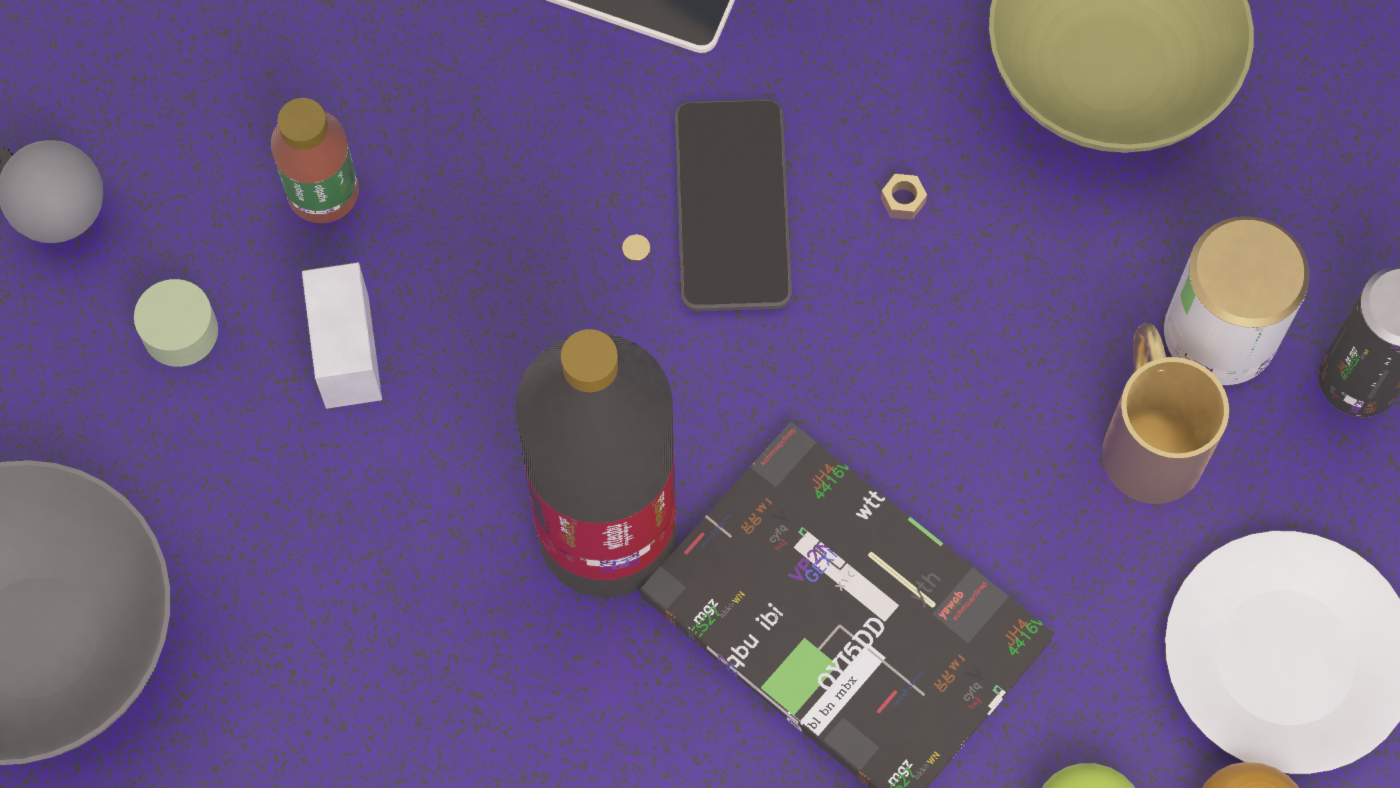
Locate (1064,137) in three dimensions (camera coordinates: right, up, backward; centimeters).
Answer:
(23.7, 16.7, -185.3)

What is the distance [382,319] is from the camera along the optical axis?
6.099ft

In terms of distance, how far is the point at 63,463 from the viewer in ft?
5.986

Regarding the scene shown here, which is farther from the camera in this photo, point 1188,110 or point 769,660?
point 1188,110

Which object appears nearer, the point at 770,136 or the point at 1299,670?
the point at 1299,670

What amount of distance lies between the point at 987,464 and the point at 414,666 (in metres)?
0.386

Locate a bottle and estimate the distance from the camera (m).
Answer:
(314,162), 1.806 m

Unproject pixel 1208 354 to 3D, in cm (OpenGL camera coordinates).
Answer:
(32.1, 2.5, -179.9)

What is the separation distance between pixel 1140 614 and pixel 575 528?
37.6cm

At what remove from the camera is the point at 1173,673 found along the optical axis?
1.757m

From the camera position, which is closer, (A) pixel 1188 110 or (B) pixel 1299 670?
(B) pixel 1299 670

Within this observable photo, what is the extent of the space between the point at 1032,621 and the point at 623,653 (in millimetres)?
255

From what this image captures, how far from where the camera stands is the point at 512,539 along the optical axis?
1807 mm

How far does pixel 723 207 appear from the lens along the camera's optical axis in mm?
1878

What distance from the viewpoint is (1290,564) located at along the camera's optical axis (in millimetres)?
1790

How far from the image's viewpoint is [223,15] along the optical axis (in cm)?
193.6

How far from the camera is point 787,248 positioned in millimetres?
1868

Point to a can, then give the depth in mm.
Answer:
(1237, 298), 1745 mm

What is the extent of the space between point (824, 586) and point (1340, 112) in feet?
1.596
